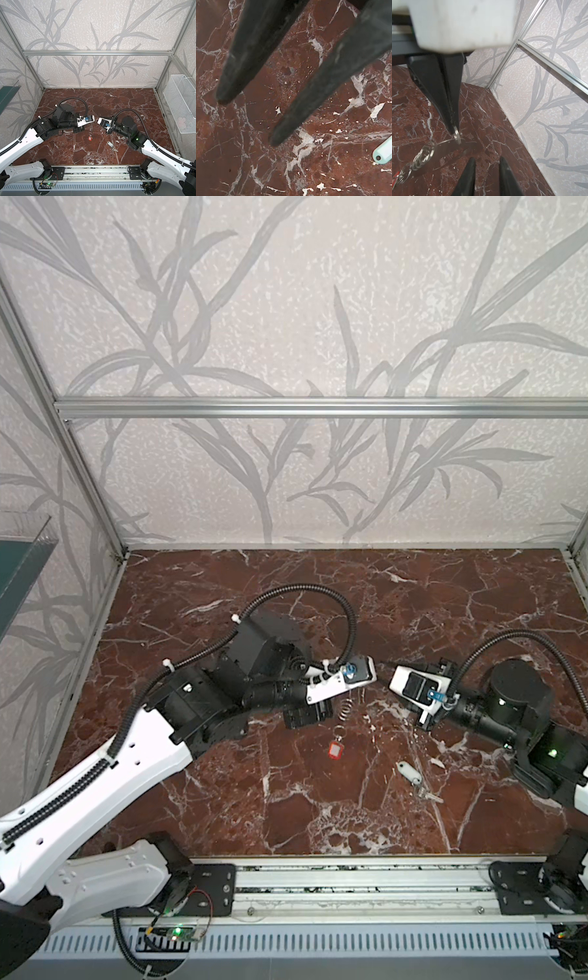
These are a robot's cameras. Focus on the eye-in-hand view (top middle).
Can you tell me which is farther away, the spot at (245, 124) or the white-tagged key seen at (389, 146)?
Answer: The spot at (245, 124)
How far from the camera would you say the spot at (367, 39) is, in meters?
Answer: About 0.076 m
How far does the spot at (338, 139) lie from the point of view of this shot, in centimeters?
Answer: About 36.3 cm
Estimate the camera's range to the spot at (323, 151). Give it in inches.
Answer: About 14.2 in
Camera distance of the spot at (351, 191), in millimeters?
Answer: About 325 mm
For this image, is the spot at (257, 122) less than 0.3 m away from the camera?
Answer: No
